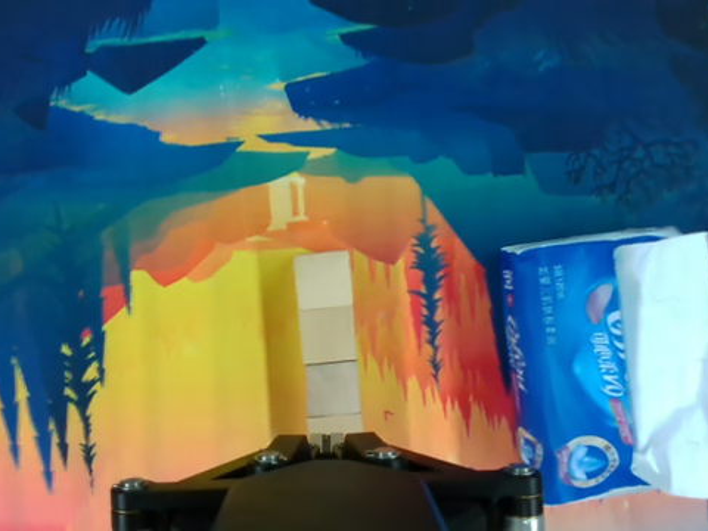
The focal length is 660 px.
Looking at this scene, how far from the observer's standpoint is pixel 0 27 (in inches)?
14.24

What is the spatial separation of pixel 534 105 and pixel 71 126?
262mm

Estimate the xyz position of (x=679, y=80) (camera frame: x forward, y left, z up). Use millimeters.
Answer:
(395, -188, 107)

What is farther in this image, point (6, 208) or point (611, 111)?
point (611, 111)

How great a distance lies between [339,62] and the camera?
14.88 inches

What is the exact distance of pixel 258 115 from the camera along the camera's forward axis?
0.38m

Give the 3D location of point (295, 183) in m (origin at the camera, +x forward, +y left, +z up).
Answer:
(0.380, 0.033, 0.047)

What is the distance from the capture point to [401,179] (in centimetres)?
38.5

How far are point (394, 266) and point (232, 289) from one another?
95 millimetres

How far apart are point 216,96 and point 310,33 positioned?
0.06 meters

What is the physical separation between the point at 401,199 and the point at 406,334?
0.257ft

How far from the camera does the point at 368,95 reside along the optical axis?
0.38 m

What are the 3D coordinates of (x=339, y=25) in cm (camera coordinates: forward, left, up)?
(37.7, 0.8, 13.4)

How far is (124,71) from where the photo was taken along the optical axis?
1.208 ft

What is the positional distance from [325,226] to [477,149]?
9.8 centimetres

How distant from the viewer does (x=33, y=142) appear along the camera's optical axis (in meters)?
0.37

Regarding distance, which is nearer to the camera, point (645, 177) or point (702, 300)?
point (702, 300)

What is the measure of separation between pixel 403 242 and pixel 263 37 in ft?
0.46

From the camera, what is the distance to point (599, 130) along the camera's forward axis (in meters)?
0.39

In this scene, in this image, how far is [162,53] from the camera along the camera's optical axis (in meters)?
0.37
